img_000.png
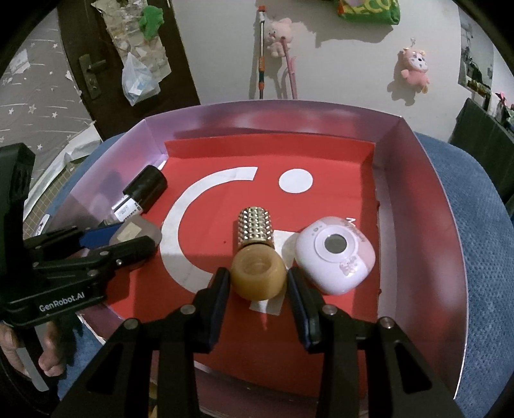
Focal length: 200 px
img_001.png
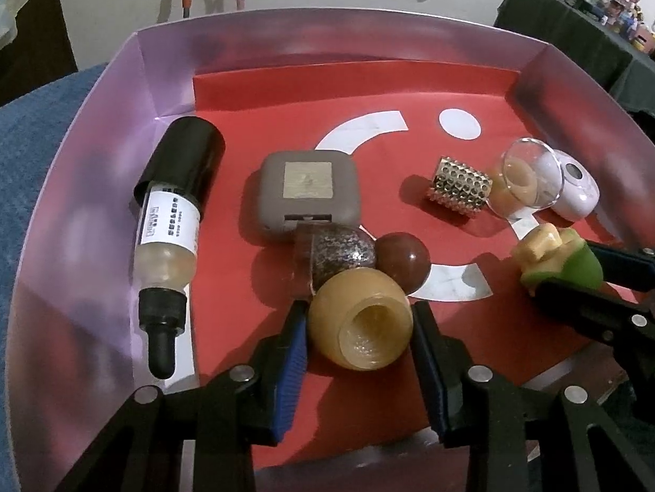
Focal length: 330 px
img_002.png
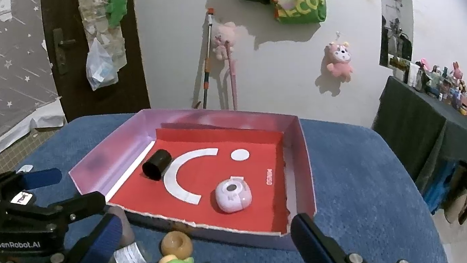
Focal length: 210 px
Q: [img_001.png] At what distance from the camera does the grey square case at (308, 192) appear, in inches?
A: Somewhere near 5.6 inches.
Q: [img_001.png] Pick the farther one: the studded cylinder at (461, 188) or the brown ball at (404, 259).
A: It would be the studded cylinder.
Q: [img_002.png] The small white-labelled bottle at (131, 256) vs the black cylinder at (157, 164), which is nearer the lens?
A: I'd say the small white-labelled bottle.
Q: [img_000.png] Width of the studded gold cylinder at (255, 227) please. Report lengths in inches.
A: Around 1.0 inches across.
